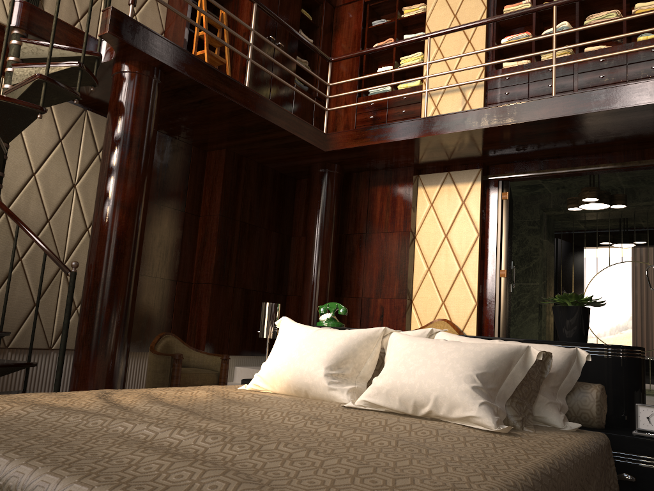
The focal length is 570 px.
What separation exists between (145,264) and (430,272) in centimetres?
243

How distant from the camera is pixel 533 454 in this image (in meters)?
1.30

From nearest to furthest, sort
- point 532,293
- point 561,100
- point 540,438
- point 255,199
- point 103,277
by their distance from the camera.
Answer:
point 540,438
point 103,277
point 561,100
point 255,199
point 532,293

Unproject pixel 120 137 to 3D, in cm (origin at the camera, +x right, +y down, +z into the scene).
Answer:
(-125, -65, 344)

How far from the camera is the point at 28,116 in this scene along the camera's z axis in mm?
2960

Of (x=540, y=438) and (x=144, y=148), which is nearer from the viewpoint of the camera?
(x=540, y=438)

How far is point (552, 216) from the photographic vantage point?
630 centimetres

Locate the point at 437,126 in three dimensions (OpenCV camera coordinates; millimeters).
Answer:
(860, -919, 4393)

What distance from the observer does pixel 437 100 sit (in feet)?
17.3

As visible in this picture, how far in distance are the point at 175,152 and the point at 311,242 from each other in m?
1.44

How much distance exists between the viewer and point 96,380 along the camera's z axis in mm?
3221

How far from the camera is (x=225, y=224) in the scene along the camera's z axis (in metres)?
5.05

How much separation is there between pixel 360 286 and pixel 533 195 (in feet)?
7.74

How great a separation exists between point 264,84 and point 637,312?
14.3 ft

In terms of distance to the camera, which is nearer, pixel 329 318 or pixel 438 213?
pixel 329 318

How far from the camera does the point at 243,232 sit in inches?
207

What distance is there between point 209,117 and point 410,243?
2045mm

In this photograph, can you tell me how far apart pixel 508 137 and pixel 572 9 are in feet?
5.37

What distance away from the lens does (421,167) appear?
5227mm

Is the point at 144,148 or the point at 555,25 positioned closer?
the point at 144,148

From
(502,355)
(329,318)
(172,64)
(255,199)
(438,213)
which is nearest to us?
(502,355)

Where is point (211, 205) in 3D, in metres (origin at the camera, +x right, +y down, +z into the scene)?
(-1.03, -0.36, 5.07)

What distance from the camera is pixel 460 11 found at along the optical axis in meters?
5.30
